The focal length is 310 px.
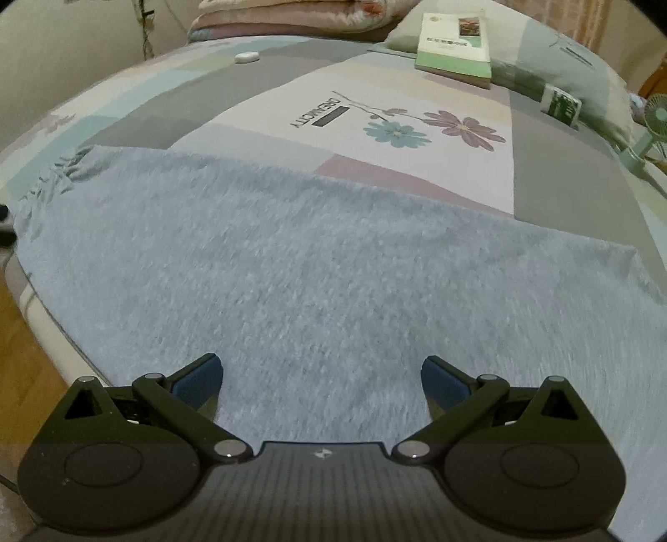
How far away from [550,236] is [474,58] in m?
0.552

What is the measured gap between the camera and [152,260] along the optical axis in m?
0.190

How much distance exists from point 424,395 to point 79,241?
11.11 inches

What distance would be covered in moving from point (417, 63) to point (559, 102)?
307 millimetres

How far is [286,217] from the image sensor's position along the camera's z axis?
21.0cm

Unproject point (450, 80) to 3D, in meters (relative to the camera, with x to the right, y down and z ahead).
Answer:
(0.249, -0.416, 0.481)

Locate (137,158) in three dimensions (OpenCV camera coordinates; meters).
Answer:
(-0.198, -0.137, 0.263)

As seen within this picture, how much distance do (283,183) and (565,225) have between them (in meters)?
0.260

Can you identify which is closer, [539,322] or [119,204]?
[539,322]

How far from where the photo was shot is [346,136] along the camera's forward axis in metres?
0.299

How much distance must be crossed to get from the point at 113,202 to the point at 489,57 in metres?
0.731

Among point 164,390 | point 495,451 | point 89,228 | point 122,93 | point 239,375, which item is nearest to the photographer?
point 495,451

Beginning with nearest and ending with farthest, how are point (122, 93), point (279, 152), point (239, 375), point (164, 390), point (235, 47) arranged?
point (164, 390), point (239, 375), point (279, 152), point (122, 93), point (235, 47)

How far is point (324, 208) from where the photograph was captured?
0.701 feet

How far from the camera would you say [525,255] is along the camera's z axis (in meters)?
0.187

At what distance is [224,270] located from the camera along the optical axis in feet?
0.602

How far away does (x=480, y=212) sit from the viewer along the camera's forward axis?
21.0cm

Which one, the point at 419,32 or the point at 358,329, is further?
the point at 419,32

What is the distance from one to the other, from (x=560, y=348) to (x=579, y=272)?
7.4 centimetres

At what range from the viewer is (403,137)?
30.4 cm

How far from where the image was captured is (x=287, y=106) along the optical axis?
34.8 centimetres

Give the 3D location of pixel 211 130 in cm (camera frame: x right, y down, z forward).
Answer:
(-13.1, -18.2, 30.8)

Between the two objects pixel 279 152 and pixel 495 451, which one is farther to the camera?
pixel 279 152
